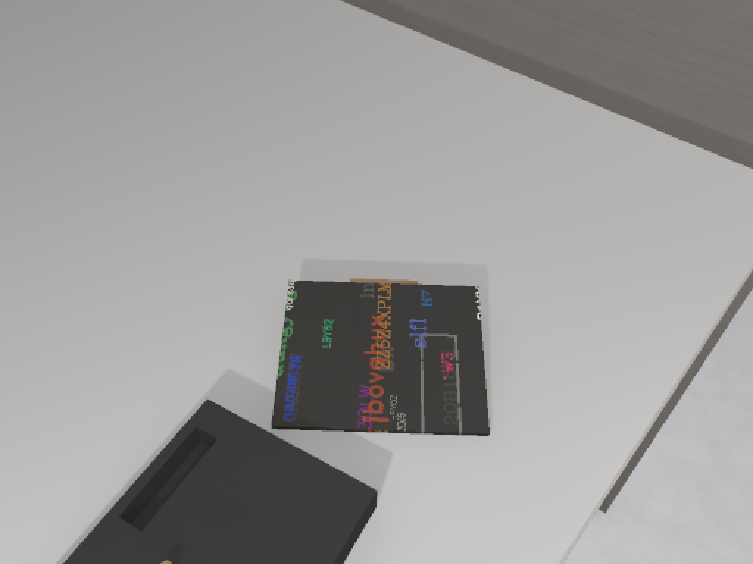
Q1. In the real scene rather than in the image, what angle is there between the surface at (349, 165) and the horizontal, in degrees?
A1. 0

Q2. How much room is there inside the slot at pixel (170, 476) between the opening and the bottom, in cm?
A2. 2

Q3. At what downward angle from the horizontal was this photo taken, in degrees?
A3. 47

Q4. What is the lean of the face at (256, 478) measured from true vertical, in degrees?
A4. 90

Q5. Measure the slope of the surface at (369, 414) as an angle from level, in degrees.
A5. 8

